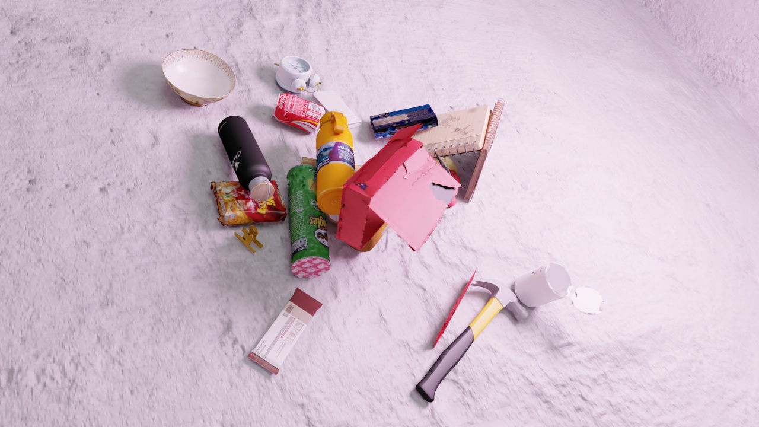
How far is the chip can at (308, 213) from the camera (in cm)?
103.3
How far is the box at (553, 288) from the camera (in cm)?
114.7
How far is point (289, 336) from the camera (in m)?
0.912
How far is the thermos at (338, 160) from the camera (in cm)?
106.8
